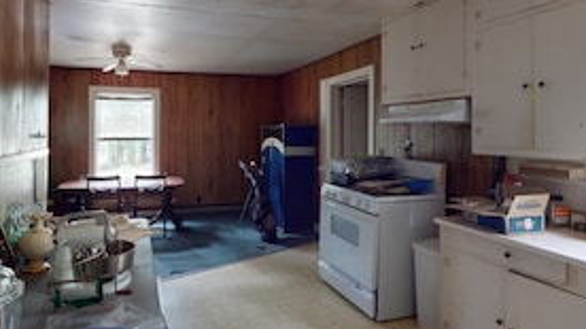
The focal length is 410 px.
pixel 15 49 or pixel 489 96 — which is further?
pixel 489 96

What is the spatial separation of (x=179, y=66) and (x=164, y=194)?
1951 millimetres

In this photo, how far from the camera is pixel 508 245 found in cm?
240

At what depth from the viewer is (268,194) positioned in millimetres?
6048

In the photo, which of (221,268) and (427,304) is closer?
(427,304)

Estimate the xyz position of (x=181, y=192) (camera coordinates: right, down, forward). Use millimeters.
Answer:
(-1979, 419, 6784)

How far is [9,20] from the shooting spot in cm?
193

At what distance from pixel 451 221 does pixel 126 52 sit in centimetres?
378

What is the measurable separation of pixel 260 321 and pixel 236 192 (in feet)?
13.4

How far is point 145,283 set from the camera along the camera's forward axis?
1.74m

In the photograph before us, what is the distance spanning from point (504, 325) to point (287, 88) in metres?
5.11

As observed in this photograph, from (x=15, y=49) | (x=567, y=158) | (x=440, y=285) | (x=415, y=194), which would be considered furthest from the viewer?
(x=415, y=194)

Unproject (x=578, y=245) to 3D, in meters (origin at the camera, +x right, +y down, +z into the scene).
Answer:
(1.35, 0.37, 2.29)

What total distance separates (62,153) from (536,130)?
603 cm

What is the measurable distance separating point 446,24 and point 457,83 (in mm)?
464

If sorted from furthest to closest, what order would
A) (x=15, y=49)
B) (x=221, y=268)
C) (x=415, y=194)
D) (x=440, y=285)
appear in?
(x=221, y=268) > (x=415, y=194) > (x=440, y=285) > (x=15, y=49)

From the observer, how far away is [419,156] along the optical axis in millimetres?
3866

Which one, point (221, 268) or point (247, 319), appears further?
point (221, 268)

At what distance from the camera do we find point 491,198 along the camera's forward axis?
3.10m

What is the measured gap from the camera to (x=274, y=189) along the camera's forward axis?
5.87 meters

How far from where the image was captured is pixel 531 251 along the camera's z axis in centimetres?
229

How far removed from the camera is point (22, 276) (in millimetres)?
1729

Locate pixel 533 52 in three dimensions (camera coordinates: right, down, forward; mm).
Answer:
(1358, -685, 2575)
